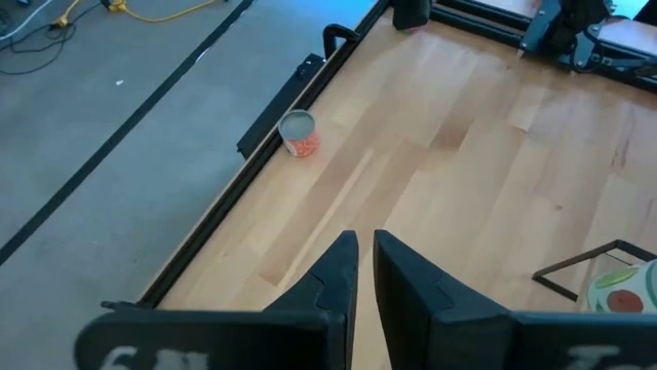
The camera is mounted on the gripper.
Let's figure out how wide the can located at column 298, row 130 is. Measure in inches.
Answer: 2.4in
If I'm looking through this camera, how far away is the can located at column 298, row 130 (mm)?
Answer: 579mm
